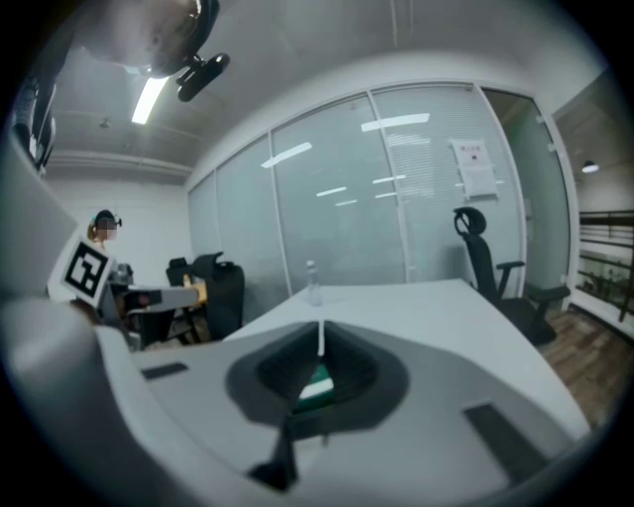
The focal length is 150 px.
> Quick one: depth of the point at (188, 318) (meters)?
1.14 m from the camera.
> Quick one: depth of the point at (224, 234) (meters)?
1.83 m from the camera.
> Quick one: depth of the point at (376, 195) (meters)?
1.07 m from the camera.
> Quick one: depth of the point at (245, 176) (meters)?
1.58 m from the camera.
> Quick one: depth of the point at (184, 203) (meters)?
2.27 m from the camera.
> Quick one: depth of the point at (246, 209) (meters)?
1.61 m from the camera.
